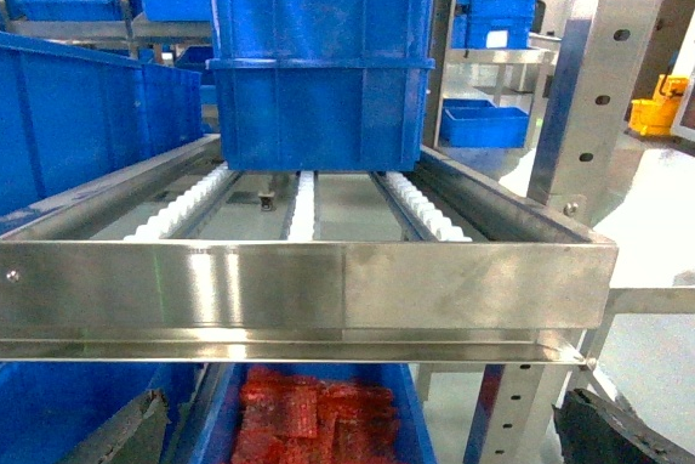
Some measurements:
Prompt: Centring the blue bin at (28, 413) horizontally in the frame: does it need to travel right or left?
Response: right

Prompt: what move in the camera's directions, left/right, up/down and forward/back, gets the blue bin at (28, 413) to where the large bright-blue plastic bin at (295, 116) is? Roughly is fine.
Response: right 56 centimetres, then up 53 centimetres, then back 23 centimetres

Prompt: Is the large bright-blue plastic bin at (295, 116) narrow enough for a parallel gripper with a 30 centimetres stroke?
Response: yes

